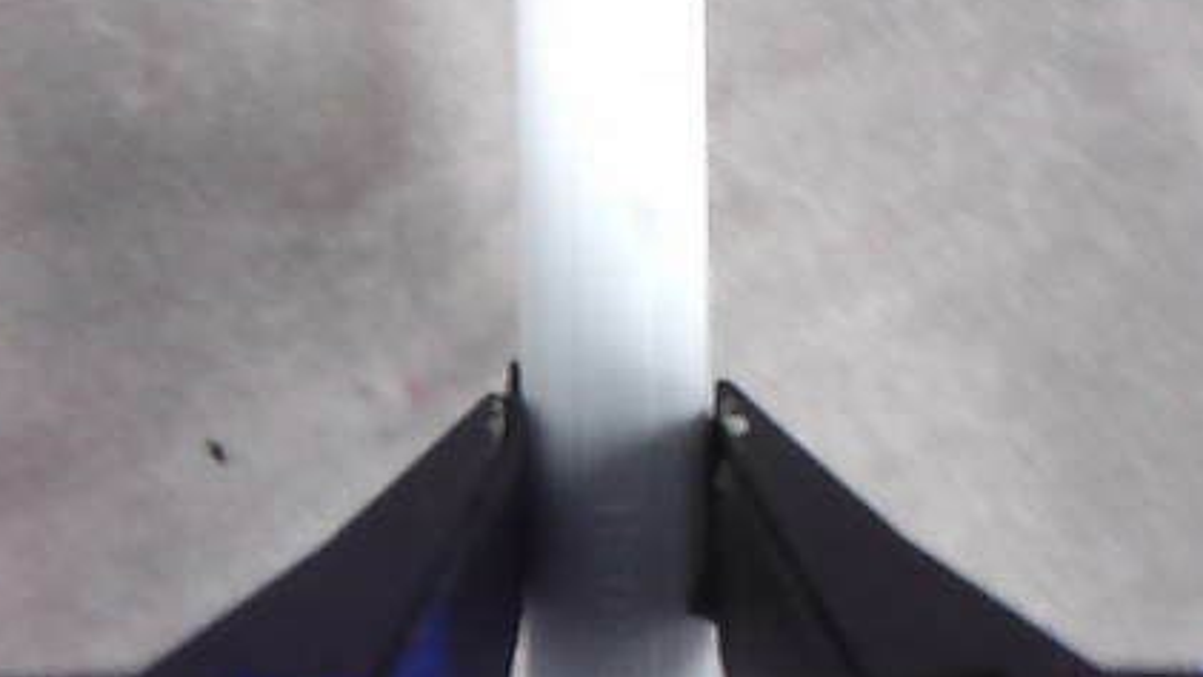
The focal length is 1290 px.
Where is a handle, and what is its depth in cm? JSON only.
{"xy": [604, 47], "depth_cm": 11.5}
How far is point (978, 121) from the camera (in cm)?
35.3
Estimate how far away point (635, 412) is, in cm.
11.6
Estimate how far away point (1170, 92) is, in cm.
37.1
